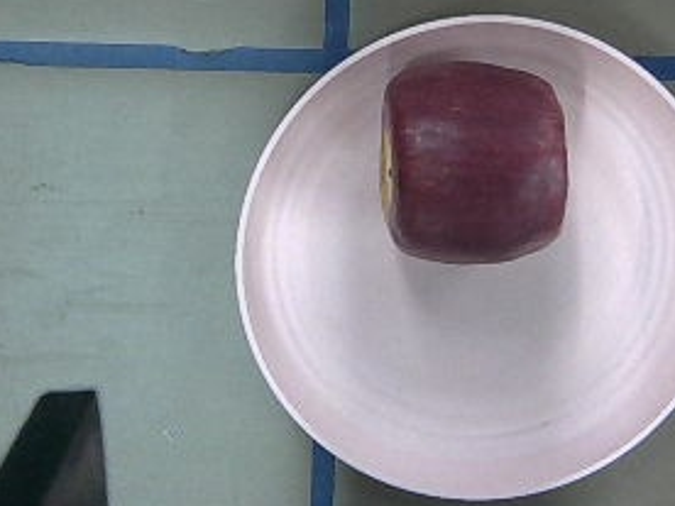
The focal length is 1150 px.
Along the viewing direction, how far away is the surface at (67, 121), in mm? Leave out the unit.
464
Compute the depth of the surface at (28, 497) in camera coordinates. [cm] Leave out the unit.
12.0
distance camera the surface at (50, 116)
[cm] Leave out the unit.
46.3
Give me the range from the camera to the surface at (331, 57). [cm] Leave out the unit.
45.9
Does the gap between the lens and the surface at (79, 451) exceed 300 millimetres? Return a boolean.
False
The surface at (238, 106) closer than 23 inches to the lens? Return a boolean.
True
